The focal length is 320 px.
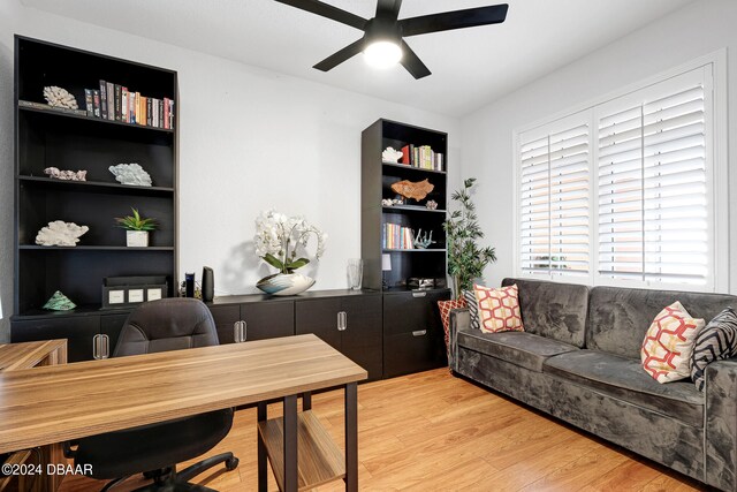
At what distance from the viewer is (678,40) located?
228 cm

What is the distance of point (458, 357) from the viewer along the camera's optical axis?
2982 millimetres

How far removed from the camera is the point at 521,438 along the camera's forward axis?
2064 mm

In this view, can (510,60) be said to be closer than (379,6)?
No

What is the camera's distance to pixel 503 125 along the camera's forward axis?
3.56m

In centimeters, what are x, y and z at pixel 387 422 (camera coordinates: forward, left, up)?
(226, -13, -123)

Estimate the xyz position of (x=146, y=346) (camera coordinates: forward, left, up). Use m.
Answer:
(1.48, 1.01, -0.46)

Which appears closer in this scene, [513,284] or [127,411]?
[127,411]

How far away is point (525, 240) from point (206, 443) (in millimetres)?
3159

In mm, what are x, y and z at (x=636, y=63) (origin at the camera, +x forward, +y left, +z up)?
(2498, -2075, 1410)

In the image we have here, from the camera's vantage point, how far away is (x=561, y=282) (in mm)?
2920

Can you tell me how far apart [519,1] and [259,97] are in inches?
86.4

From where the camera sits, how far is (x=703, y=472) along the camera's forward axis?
5.08 ft

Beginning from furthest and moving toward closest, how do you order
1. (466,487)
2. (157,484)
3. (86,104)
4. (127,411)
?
(86,104)
(466,487)
(157,484)
(127,411)

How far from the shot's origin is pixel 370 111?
3510mm

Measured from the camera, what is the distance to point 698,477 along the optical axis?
1.56 metres

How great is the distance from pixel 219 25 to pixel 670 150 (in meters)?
3.39

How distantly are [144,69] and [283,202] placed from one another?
54.4 inches

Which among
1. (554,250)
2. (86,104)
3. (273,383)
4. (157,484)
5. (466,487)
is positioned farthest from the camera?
(554,250)

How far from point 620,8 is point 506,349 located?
2.56 meters

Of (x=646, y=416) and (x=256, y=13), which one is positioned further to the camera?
(x=256, y=13)

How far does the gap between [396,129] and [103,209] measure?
8.56 ft

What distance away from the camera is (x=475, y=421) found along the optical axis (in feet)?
7.45
